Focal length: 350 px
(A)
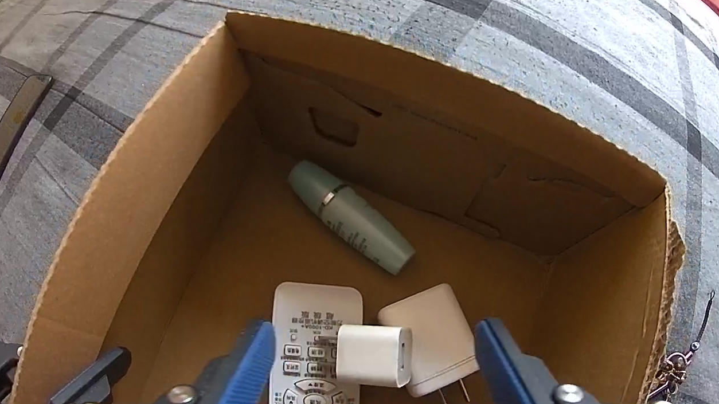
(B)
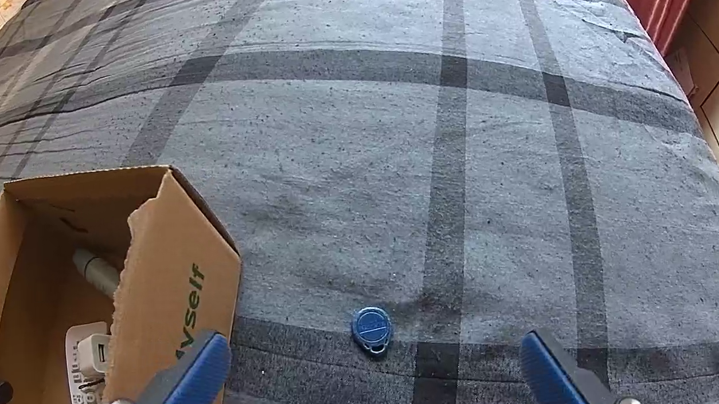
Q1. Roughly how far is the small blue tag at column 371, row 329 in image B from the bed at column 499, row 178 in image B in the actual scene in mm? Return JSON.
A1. {"value_mm": 161}

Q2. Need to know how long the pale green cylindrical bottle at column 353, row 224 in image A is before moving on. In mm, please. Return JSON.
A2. {"value_mm": 88}

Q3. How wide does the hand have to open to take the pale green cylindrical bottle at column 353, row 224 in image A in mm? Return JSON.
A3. {"value_mm": 26}

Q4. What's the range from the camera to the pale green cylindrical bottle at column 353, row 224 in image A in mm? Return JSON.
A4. {"value_mm": 197}

